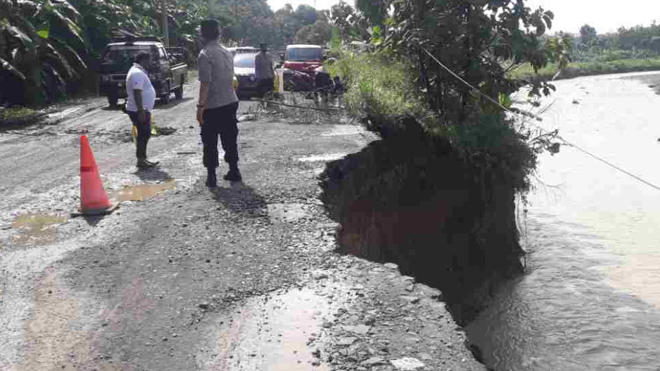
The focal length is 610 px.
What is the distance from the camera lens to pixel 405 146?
1019 cm

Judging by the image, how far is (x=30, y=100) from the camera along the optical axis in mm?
16761

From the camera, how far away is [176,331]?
3.85 m

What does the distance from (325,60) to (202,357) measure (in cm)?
1519

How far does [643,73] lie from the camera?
68620 millimetres

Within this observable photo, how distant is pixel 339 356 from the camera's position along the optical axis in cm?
356

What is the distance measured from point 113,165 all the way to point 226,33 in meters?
44.1

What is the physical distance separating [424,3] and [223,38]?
130 feet

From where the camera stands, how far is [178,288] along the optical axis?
445cm

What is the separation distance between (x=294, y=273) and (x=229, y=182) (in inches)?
116

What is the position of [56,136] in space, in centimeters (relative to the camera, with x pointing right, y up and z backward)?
(-539, 97, -1211)

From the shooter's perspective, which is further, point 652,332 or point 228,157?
point 652,332

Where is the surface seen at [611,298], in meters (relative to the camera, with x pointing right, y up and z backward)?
(4.64, -1.85, -9.96)

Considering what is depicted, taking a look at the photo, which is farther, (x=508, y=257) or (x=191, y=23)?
(x=191, y=23)

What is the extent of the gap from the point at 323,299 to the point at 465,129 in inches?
232

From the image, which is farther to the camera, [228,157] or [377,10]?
[377,10]

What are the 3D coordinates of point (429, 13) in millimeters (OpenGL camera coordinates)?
(1681, 2923, -10209)

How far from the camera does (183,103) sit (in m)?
18.0

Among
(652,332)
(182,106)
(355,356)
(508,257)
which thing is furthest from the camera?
(182,106)

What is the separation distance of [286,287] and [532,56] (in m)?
6.93

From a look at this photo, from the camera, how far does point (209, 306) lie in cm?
417

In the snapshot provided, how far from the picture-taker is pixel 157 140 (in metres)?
11.0

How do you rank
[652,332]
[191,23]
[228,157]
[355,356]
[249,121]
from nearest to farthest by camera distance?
[355,356] < [228,157] < [652,332] < [249,121] < [191,23]
